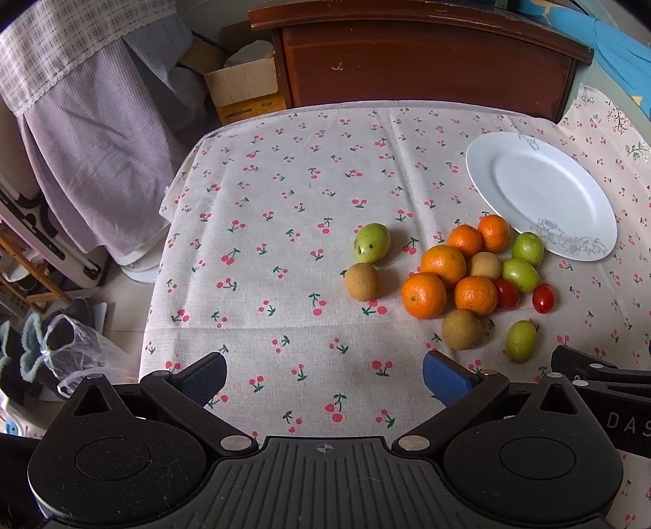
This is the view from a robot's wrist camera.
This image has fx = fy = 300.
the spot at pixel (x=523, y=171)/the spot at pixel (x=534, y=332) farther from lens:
The spot at pixel (x=523, y=171)
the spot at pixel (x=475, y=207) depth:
0.264 m
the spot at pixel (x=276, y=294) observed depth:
0.231 m
